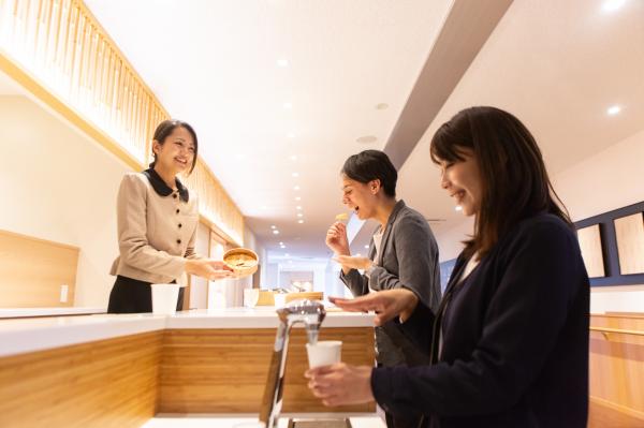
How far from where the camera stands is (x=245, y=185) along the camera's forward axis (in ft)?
26.6

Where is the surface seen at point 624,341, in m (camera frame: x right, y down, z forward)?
(2.91, 1.23, 4.07)

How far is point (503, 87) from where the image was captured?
4.07m

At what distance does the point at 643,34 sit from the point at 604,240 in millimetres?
3281

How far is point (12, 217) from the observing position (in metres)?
3.75

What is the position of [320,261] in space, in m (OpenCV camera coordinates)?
(-0.10, 2.84, 25.47)

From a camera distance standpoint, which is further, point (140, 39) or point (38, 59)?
point (140, 39)

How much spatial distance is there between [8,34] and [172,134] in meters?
1.30

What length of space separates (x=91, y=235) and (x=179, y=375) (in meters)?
3.70

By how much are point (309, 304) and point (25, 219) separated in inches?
162

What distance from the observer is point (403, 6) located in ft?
10.5

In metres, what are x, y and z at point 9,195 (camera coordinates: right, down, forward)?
(-2.76, -0.16, 3.74)

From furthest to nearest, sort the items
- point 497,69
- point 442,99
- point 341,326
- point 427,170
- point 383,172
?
1. point 427,170
2. point 442,99
3. point 497,69
4. point 383,172
5. point 341,326

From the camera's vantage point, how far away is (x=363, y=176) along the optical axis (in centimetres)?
174

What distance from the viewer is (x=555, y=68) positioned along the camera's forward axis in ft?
12.2

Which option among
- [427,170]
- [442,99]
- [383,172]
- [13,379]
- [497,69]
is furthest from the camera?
[427,170]

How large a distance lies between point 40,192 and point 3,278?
96 centimetres

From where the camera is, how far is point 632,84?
13.0ft

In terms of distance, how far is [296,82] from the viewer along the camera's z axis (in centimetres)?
430

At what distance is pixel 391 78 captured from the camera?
167 inches

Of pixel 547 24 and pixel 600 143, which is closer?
pixel 547 24

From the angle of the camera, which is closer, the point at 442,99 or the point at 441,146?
the point at 441,146

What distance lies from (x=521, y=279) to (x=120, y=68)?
12.9ft
